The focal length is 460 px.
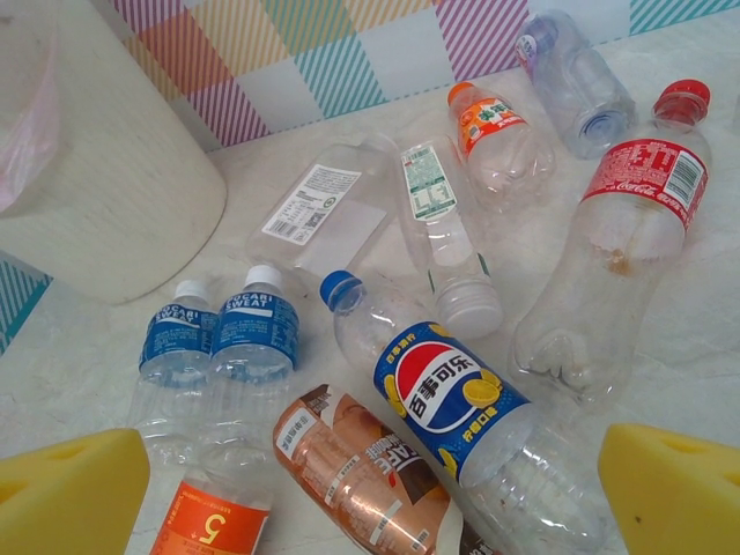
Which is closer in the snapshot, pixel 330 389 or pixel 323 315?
pixel 330 389

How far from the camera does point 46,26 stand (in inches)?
14.07

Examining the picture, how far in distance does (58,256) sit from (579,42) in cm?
51.6

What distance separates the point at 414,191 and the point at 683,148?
167 mm

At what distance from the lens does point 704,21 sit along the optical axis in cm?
39.8

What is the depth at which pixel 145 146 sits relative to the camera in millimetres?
442

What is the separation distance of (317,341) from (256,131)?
386 millimetres

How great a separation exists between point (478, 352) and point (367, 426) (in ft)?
0.317

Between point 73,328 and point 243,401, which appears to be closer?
point 243,401

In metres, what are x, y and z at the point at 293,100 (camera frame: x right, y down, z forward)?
(-0.092, -0.230, 0.582)

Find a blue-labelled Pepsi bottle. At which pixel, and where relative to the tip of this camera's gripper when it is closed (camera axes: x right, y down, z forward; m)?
(450,392), offset (0.043, 0.024, 0.142)

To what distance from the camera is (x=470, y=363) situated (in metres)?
0.247

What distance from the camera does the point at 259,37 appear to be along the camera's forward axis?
0.522 m

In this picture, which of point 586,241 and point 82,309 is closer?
point 586,241

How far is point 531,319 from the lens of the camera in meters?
0.249

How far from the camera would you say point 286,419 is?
26.2 cm

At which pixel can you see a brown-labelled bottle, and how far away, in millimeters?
(359, 475), 233 millimeters

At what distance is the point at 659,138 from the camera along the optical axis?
0.272 m

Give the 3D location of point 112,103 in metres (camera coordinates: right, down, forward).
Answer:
(-0.230, -0.160, 0.410)
